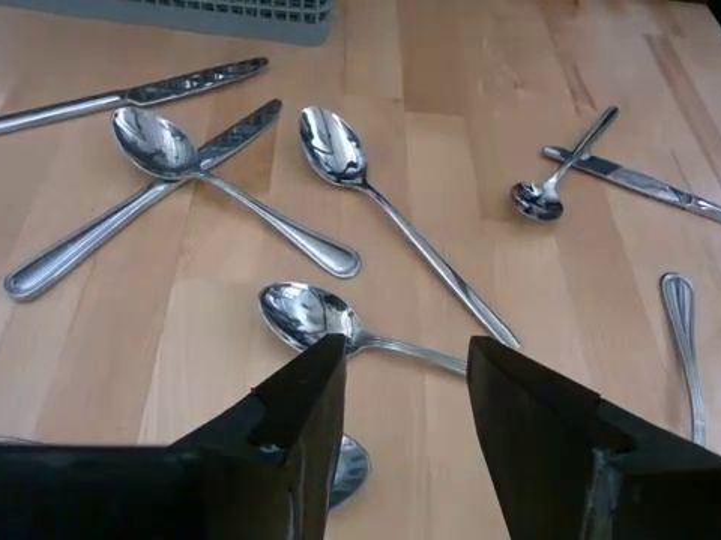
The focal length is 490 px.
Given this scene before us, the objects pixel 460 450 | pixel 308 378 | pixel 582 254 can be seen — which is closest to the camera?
pixel 308 378

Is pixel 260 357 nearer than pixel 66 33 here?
Yes

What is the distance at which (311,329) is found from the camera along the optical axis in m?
0.25

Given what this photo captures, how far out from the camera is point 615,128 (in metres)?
0.39

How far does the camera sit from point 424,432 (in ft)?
0.80

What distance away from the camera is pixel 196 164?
307 millimetres

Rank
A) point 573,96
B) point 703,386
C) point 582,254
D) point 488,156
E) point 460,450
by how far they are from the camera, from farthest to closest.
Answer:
point 573,96
point 488,156
point 582,254
point 703,386
point 460,450

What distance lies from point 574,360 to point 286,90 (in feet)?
0.90

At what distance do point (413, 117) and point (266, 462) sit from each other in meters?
0.34

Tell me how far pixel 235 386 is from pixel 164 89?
229mm

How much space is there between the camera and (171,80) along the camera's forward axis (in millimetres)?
353

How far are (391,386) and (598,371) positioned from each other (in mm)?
118

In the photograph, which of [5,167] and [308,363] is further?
[5,167]

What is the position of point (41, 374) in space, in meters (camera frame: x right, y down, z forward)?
(-0.159, 0.052, 0.236)

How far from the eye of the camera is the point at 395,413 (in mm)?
247

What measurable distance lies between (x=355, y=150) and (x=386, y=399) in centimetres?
16.1

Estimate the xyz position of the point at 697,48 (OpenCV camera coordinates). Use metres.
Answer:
(0.317, -0.208, 0.463)

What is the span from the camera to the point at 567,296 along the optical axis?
0.973 ft

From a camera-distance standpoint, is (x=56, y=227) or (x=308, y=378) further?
(x=56, y=227)

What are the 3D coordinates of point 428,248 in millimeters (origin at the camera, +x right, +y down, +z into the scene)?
(41, -13, 297)

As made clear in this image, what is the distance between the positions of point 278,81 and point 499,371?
0.34 m

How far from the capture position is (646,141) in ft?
1.26

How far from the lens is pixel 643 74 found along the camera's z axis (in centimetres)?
43.1
